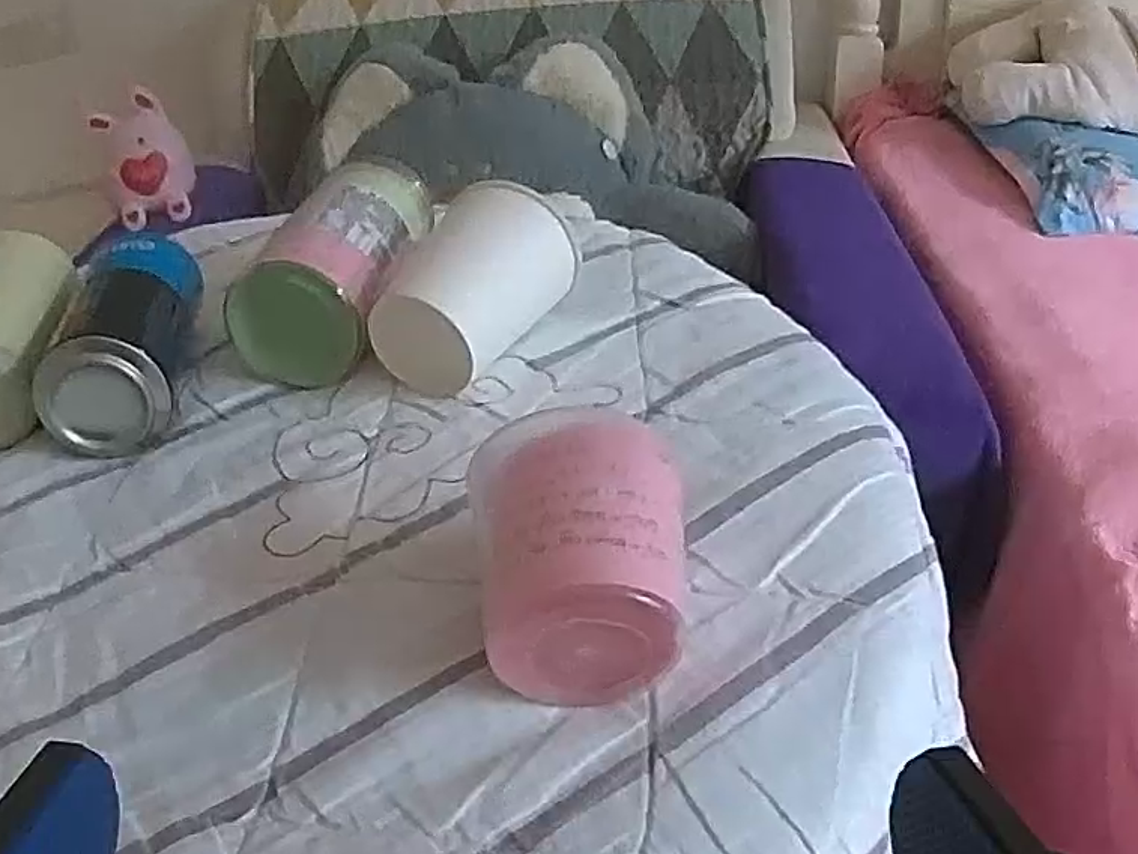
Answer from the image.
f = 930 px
I need the actual distance from the pink cup at [585, 549] to the striped round table cover at [277, 740], not the on-screen one. [centimeters] No need to be exact. Leave out the unit.
Answer: 11
What's the grasp width for the pink cup at [585, 549]? [centimeters] No need to be exact. Leave out the unit.
Answer: 6
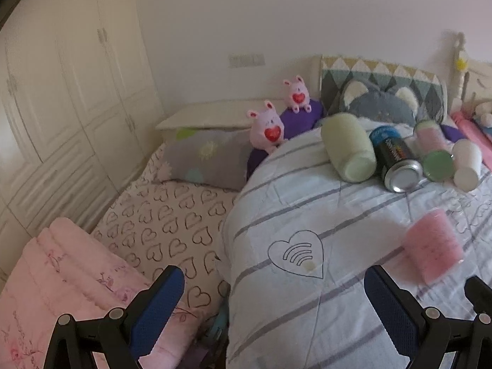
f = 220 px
I need the actual distance from the heart drawing at [297, 254] to the heart-print sheet at [165, 226], not the on-screen one. [centimeters] No need to be exact. Leave out the unit.
Answer: 84
What's the grasp width for the heart drawing at [297, 254]? [centimeters] No need to be exact. Leave out the unit.
Answer: 6
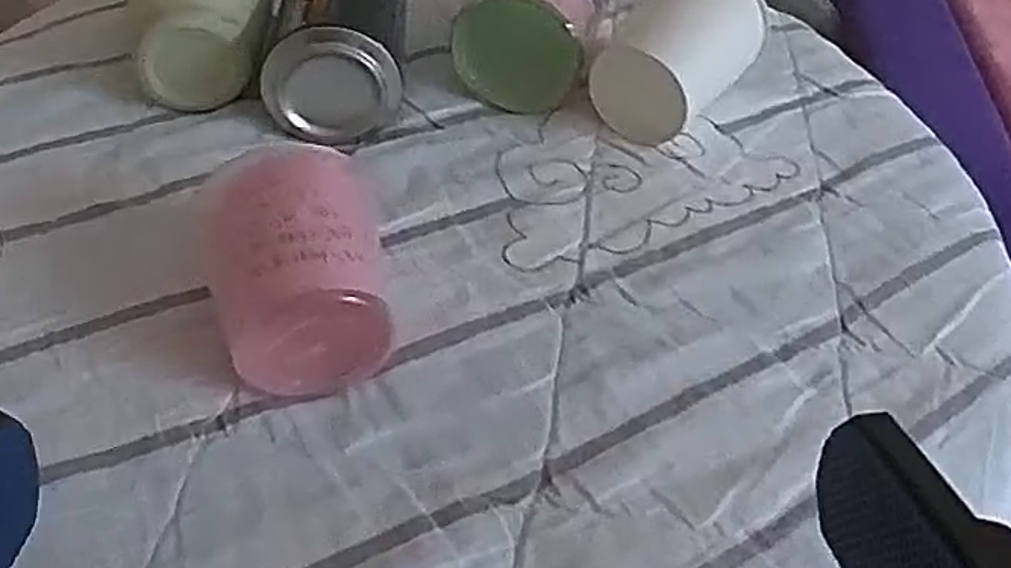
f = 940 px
I need the actual distance from the green-lidded jar at [535, 14] to the white paper cup at [676, 44], not the on-screen one. [centimeters] No need to be exact. Leave out the unit.
Answer: 7
